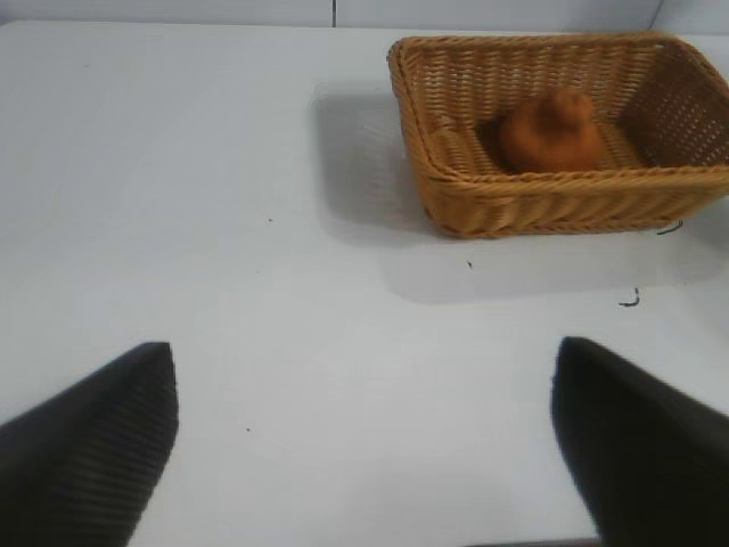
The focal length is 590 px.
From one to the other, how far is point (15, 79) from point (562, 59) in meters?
0.518

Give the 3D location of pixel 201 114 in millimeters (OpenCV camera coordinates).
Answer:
(-162, -136, 560)

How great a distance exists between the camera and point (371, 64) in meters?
0.635

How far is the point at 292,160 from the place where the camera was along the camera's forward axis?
0.530m

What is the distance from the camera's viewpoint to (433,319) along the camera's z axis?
429 mm

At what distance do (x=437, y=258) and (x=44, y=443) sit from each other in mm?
398

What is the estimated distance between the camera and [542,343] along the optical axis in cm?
42.2

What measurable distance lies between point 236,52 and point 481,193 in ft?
1.190

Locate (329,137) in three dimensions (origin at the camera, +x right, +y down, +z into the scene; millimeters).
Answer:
(-40, -114, 555)

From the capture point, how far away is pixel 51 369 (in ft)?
1.269

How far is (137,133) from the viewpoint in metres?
0.535

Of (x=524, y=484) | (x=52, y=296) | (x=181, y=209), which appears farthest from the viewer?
(x=181, y=209)

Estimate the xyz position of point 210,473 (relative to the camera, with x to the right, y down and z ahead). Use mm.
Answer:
(-96, 128, 352)

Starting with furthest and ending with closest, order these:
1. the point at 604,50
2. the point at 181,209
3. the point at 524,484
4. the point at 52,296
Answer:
1. the point at 604,50
2. the point at 181,209
3. the point at 52,296
4. the point at 524,484

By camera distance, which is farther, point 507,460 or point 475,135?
point 475,135

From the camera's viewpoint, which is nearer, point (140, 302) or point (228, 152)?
point (140, 302)

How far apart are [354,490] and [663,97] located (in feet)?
1.425

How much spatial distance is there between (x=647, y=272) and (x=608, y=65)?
204mm

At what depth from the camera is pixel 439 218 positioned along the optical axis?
45.7 centimetres

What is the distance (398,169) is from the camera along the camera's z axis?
1.738 feet

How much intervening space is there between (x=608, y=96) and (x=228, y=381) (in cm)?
43.7

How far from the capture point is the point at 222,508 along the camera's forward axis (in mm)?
340
